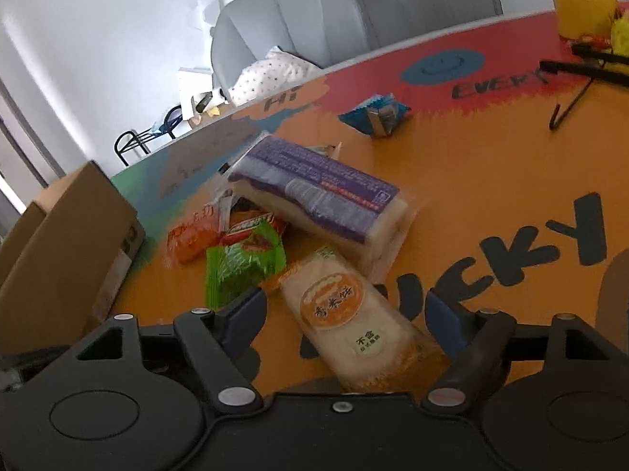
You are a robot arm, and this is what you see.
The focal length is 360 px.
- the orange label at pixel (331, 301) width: 3.1 cm
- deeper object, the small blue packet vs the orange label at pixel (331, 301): the small blue packet
